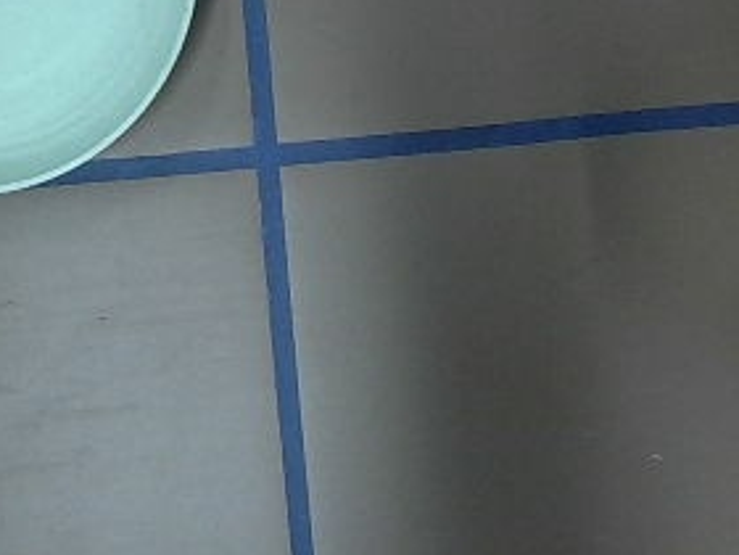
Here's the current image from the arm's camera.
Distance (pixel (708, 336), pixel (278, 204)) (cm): 19.8
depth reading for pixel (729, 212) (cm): 54.0
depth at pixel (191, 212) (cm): 53.6
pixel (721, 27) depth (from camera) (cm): 52.8
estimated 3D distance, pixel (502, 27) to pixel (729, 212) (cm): 12.8
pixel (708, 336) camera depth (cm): 54.8
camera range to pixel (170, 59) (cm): 49.9
